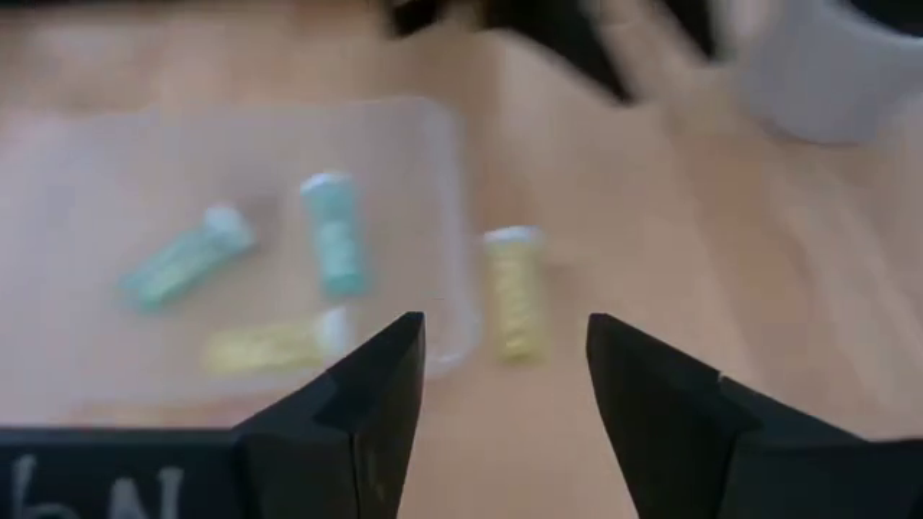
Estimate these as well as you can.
(1) In the camera's view, which way would the pale yellow bottle at <515, 293> need to slide to line up with the green bottle at <182, 257>: right or left?
Solution: Left
(2) Which piece, left or right, would the green bottle at <182, 257> land in if the picture were sliced top to bottom at a point between the green bottle at <182, 257> and the teal bottle at <333, 234>?
Solution: Left
(3) In a photo editor, should I drag the pale yellow bottle at <515, 293> right or left to bring it horizontally closer to the teal bottle at <333, 234>?
Solution: Left
